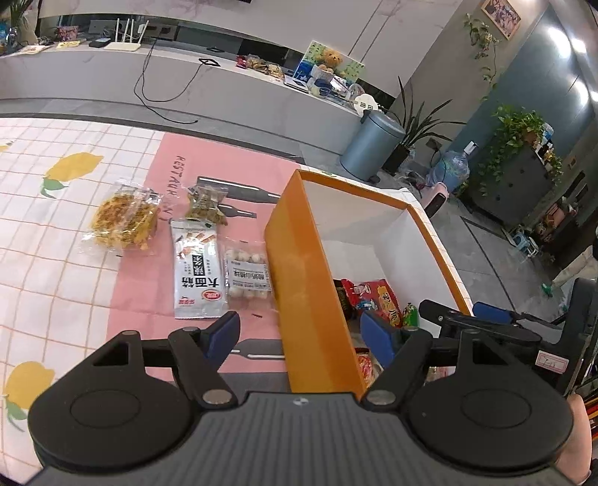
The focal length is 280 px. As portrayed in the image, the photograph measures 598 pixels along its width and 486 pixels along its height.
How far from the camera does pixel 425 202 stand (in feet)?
5.492

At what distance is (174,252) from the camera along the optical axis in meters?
0.320

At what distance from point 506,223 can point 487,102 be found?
159.9 centimetres

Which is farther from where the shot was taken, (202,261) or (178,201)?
(178,201)

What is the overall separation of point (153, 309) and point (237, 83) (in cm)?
137.2

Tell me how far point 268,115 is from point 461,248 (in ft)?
5.081

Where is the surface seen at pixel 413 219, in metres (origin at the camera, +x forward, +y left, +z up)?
(0.418, -0.180, 0.050)

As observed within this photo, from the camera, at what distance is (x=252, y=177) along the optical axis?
0.486 meters

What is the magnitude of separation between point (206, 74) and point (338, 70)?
822mm

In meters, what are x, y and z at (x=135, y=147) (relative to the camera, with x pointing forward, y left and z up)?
(0.404, 0.292, 0.181)

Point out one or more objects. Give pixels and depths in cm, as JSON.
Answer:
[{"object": "yellow cracker pack", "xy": [123, 221], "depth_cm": 27.5}, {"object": "orange box", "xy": [299, 269], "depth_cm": 29.7}, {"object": "pink mat", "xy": [150, 299], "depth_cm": 26.9}, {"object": "green snack pack", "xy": [206, 206], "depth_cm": 35.1}, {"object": "white sachet", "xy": [196, 277], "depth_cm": 30.5}]

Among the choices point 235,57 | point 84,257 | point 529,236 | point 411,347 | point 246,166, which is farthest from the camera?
point 529,236

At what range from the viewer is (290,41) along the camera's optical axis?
51.86 inches

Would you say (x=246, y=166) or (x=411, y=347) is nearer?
(x=411, y=347)

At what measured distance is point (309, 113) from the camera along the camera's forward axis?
4.833 feet

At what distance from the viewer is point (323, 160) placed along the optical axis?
1.592m

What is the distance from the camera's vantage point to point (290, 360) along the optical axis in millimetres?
288

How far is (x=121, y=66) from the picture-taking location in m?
0.978
